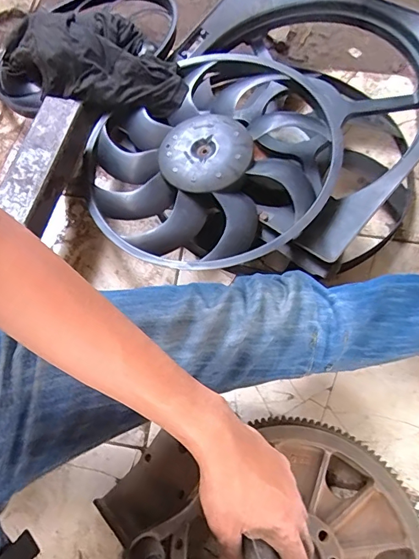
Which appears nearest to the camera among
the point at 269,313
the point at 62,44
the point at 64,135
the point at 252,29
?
the point at 269,313

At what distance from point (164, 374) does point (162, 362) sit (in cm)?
1.1

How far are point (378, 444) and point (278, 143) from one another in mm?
517

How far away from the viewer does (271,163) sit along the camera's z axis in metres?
0.708

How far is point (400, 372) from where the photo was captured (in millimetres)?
675

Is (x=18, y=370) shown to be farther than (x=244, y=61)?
No

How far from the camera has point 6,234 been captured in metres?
0.293

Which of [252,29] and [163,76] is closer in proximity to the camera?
[163,76]

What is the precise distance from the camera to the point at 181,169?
0.698 metres

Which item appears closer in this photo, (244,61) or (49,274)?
(49,274)

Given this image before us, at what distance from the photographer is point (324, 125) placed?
70.6 cm

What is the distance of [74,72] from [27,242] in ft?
1.854

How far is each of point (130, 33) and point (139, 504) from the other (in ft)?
2.549

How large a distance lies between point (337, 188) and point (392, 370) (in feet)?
1.130

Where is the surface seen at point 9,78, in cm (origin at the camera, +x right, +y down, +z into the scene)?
(-39.8, -39.5, 85.5)

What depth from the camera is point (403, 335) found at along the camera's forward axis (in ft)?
1.884

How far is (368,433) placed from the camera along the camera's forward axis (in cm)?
62.7

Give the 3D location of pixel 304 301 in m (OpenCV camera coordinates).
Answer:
(0.105, 0.026, 0.503)

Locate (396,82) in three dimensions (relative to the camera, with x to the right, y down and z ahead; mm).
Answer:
(379, -400, 960)

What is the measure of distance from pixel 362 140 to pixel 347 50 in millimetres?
265

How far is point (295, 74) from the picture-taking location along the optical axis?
2.425ft

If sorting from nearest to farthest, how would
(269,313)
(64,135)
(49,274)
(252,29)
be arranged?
(49,274), (269,313), (64,135), (252,29)

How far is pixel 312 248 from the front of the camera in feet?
2.110
